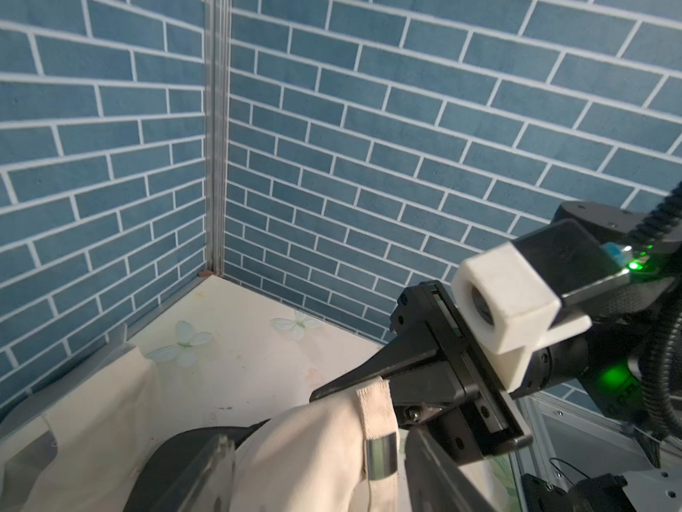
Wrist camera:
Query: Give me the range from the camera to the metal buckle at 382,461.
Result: Roughly 12.9 cm from the viewpoint.
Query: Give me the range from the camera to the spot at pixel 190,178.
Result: Roughly 58.3 cm from the viewpoint.
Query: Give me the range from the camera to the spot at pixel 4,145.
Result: Roughly 28.6 cm from the viewpoint.
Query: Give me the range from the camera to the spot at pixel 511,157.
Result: Roughly 50.9 cm from the viewpoint.
